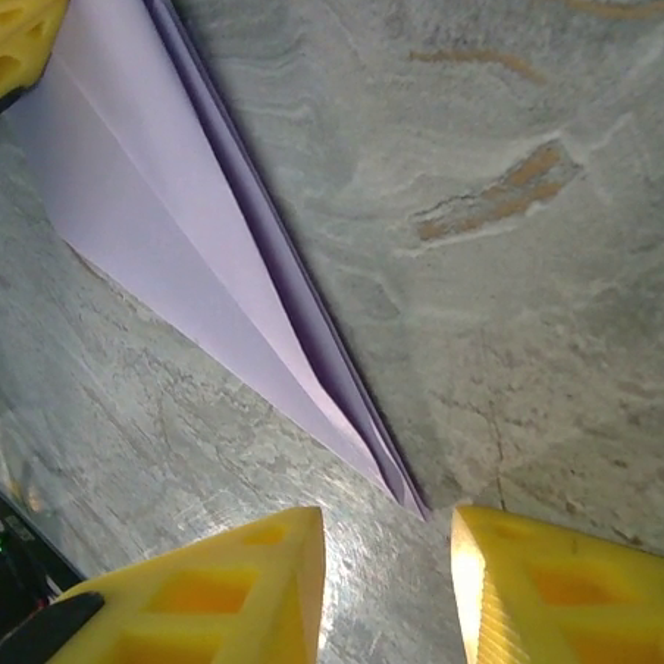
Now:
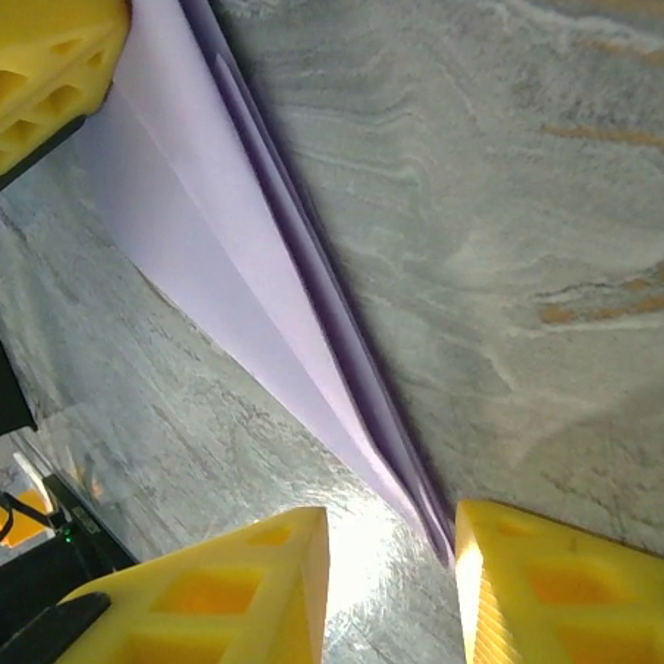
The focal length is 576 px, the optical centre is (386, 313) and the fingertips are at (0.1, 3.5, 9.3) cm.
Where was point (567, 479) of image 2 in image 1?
[451, 393]
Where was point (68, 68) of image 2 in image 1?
[8, 38]
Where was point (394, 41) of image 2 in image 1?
out of view
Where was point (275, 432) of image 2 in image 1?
[198, 394]
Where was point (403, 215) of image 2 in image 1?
[302, 153]
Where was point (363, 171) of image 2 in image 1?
[266, 114]
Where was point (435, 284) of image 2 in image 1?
[331, 216]
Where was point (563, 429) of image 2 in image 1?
[444, 343]
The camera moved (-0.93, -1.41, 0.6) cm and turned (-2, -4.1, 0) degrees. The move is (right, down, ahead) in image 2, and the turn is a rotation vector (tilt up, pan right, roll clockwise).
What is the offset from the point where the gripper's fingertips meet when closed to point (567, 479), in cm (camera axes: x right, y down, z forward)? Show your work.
Same point in image 1: (451, 393)
Lens distortion: small
Without the rotation = (451, 393) rotated by (2, 4.1, 0) degrees = (493, 373)
Disparity in y = 373 - 479 = -106 px
Pixels from centre = 373 - 313 = 60 px
Depth = (focal length × move down - pixels from centre × move ahead) / disparity = (576 × (-1.41) - 60 × 0.6) / (-106) = (-812.16 - 36) / (-106) = -848.16 / (-106) = 8.0 cm
Right of the camera = (x - centre x) × depth / focal length = (567 - 386) × 8.0 / 576 = 2.5 cm
Down from the camera = (y - centre y) × depth / focal length = (479 - 313) × 8.0 / 576 = 2.3 cm
From the fingertips = (right, down, depth) - fingertips = (2.5, 2.3, 8.0) - (0.1, 3.5, 9.3) = (2.4, -1.2, -1.3) cm
If I closed now, would that point be between the fingertips? maybe
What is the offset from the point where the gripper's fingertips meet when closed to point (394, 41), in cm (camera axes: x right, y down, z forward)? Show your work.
Same point in image 1: out of view, so can't triangulate
Estimated depth ≈ 7.4 cm
Right of the camera = (x - centre x) × depth / focal length = (394 - 386) × 7.4 / 576 = 0.1 cm
Down from the camera = (y - centre y) × depth / focal length = (41 - 313) × 7.4 / 576 = -3.5 cm
From the fingertips = (right, down, depth) - fingertips = (0.1, -3.5, 7.4) - (0.1, 3.5, 9.3) = (0.0, -7.0, -1.9) cm
If I closed now, would that point be between the fingertips? no
